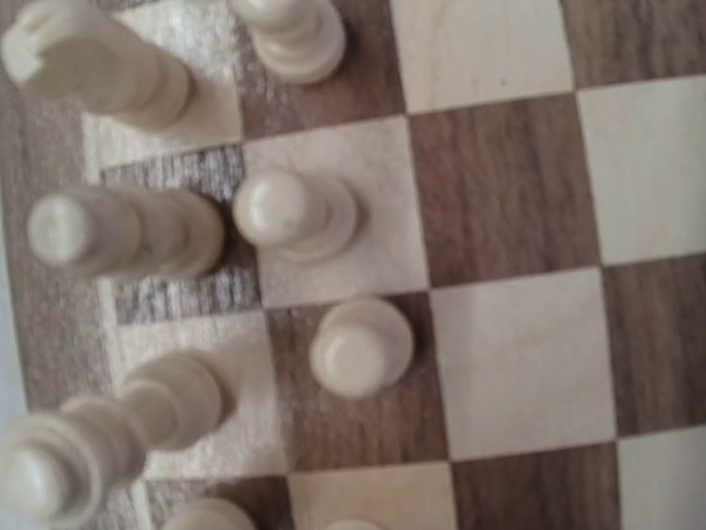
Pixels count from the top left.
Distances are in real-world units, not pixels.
the spot at pixel (307, 460) to the spot at pixel (629, 430) dist = 6cm
depth to the spot at pixel (74, 174) = 12cm
line length the spot at pixel (278, 152) to the spot at pixel (74, 174) = 4cm
the spot at pixel (307, 460) camera range = 11cm
